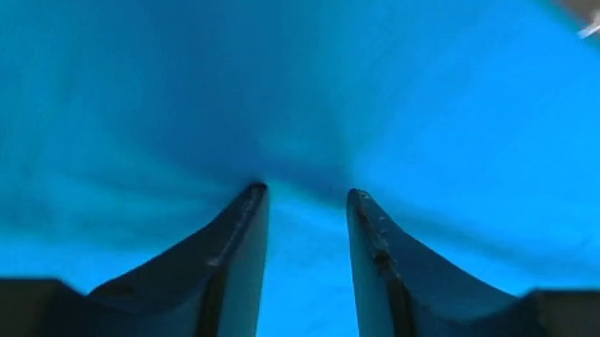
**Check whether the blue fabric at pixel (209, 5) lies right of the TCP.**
no

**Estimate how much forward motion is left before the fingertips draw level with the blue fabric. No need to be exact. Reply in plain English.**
Along the gripper's pointing direction, the blue fabric lies ahead of the fingertips by 2cm.

